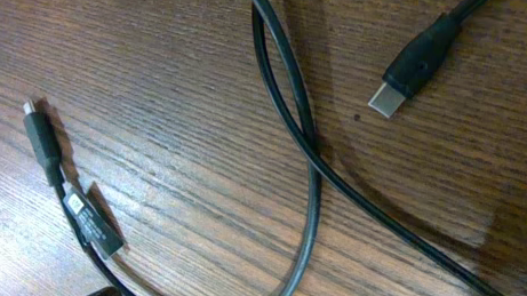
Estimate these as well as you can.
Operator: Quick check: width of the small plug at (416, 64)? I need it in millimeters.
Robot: 10mm
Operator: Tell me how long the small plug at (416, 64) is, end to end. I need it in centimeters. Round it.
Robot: My estimate is 3cm.
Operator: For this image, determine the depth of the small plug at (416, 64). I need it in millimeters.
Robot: It's about 94mm away.
